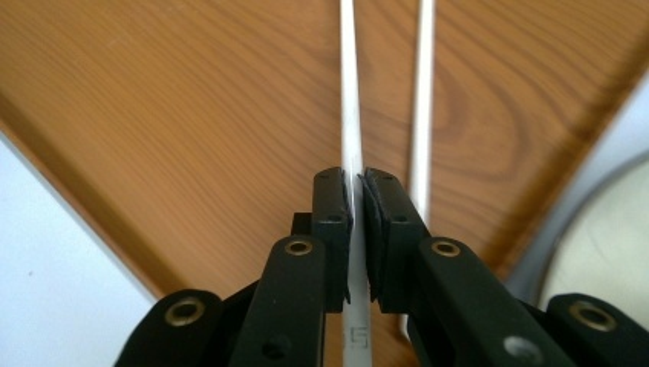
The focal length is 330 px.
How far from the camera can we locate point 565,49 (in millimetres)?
152

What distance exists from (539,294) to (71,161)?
7.36 inches

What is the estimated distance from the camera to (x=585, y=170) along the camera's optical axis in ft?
0.457

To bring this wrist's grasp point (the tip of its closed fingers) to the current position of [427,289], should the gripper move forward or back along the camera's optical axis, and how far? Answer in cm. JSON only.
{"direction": "back", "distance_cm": 4.6}

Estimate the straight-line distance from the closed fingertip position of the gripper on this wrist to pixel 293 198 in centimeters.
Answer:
2.7

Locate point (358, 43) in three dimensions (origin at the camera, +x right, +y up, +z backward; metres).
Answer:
(0.016, 0.063, -0.149)

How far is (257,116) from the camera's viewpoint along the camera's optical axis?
138 millimetres

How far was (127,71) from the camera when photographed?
14.2cm

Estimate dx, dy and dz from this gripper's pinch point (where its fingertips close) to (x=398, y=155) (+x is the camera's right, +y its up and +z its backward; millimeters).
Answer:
(22, 20, -23)

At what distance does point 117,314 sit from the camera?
119 millimetres

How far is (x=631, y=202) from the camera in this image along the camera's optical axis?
0.394ft

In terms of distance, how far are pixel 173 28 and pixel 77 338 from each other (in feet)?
0.428

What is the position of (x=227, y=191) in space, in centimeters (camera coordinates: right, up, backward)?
(-3.7, -0.3, -13.0)

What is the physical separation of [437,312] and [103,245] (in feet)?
0.401

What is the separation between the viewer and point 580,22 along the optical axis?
156 mm

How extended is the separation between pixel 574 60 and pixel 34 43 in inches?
9.49

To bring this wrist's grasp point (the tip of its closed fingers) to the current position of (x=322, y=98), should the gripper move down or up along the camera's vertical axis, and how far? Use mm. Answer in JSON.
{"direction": "up", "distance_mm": 45}

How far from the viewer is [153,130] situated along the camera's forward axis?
0.135m

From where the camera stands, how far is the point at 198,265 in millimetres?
122

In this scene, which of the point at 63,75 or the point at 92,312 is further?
the point at 63,75

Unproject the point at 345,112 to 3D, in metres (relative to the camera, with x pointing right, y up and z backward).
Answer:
(0.009, 0.030, -0.136)

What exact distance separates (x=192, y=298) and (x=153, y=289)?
62 millimetres

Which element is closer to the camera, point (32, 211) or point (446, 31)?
point (32, 211)

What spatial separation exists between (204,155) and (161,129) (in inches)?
0.85
